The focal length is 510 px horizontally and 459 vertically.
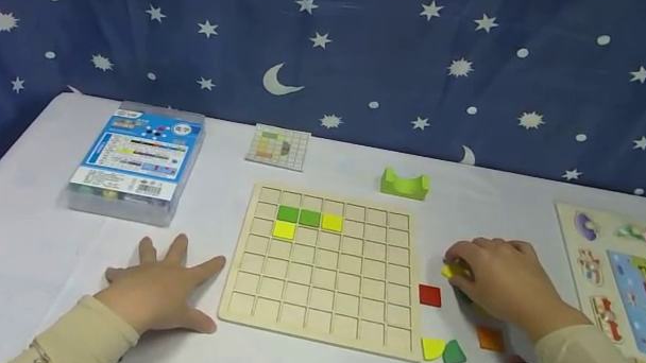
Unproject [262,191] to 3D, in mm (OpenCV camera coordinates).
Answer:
(-84, 15, 699)

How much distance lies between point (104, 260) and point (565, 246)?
0.594m

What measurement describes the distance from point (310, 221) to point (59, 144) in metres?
0.385

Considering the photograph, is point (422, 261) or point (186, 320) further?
point (422, 261)

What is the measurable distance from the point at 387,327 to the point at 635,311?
12.37 inches

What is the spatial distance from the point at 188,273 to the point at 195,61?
1.119 feet

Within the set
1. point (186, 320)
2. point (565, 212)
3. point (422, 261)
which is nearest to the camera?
point (186, 320)

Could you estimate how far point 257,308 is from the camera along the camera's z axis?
0.583 meters

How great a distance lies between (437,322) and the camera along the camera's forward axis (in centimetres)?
62.0

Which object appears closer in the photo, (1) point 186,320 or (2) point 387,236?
(1) point 186,320

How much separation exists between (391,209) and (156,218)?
315 mm

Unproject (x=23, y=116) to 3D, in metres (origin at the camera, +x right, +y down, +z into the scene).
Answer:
(-0.447, -0.105, 0.703)

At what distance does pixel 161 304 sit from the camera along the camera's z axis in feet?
1.466

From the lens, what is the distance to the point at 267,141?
0.777m

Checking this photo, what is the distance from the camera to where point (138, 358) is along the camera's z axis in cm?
52.0

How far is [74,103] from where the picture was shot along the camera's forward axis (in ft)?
2.531

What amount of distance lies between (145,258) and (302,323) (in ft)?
0.624

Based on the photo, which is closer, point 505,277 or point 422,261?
point 505,277

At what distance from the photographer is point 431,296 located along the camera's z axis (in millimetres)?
642

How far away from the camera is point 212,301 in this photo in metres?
0.574

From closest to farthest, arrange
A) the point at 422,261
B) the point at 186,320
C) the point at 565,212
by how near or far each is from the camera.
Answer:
1. the point at 186,320
2. the point at 422,261
3. the point at 565,212

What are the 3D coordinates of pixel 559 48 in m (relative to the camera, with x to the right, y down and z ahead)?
(0.297, -0.189, 0.672)

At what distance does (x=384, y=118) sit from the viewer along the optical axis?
30.65 inches
